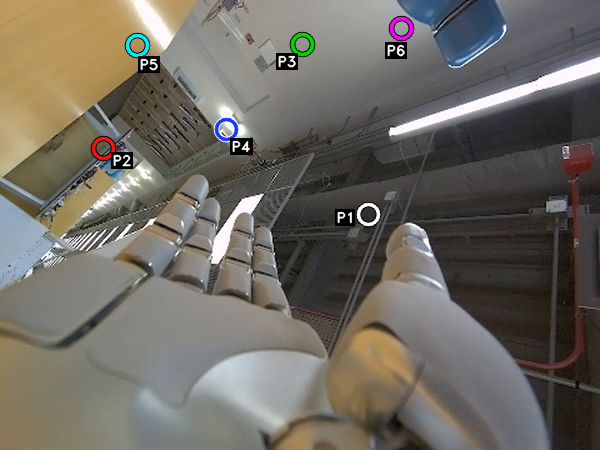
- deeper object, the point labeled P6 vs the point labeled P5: the point labeled P6
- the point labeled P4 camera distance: 635 cm
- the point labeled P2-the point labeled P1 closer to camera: the point labeled P1
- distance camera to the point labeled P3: 472 cm
